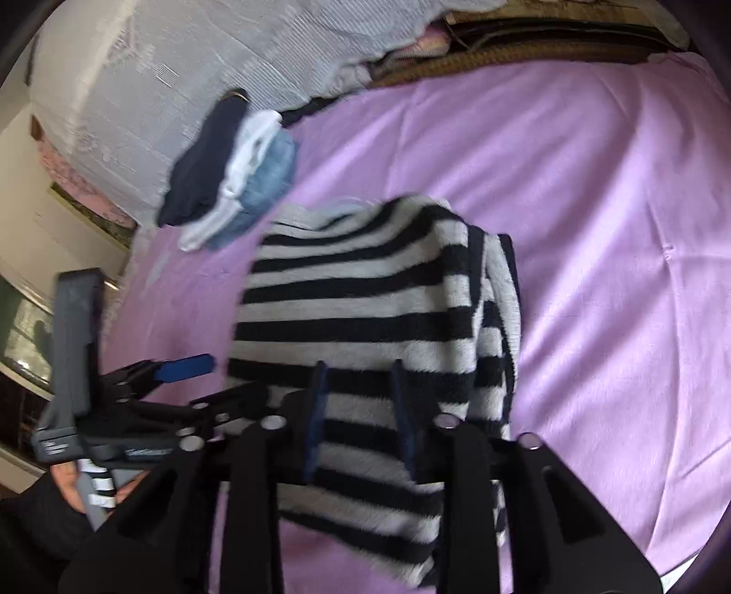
Find the distance between the surface at column 275, row 433 and the surface at column 353, row 69. [inches]
Answer:
Roughly 23.0 inches.
Locate the striped garment and estimate the distance from the camera (inches). (Use "unknown" if it's out of view.)
Answer:
column 365, row 320, 6.2 inches
nearer the camera? the surface at column 400, row 402 or the surface at column 206, row 430
Answer:
The surface at column 400, row 402 is nearer the lens.
